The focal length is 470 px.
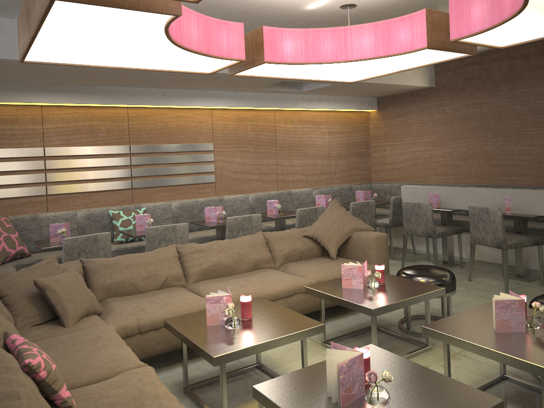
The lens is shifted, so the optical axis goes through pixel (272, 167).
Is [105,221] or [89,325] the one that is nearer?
[89,325]

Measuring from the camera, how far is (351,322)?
3.66 m

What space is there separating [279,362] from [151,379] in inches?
46.8

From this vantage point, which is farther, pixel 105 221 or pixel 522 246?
pixel 105 221

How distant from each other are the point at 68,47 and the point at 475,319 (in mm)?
2505

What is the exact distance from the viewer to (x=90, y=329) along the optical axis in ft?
8.67

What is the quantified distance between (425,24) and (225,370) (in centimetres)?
214

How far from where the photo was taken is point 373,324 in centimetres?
282

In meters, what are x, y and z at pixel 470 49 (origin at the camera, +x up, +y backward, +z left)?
(0.72, -2.90, -1.23)

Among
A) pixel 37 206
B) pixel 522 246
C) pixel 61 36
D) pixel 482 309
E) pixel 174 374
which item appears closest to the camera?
pixel 61 36

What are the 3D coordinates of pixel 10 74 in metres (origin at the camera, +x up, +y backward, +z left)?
(0.84, -4.27, 2.38)

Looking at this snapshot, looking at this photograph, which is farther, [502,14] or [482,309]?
[482,309]

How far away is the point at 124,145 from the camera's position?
540 cm

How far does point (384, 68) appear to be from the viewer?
131 inches

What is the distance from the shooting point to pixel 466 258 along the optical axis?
5612 mm

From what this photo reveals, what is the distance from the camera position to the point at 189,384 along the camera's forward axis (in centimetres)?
271

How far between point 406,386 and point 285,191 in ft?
15.4

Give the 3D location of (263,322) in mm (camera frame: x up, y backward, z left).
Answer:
(-854, -2585, 48)

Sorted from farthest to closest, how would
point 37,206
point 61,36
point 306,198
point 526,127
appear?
point 306,198 > point 526,127 > point 37,206 > point 61,36

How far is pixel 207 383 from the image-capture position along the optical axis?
108 inches

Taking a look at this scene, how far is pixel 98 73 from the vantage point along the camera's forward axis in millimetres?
4387

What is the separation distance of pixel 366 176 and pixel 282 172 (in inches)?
63.7

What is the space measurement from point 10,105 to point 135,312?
3022mm
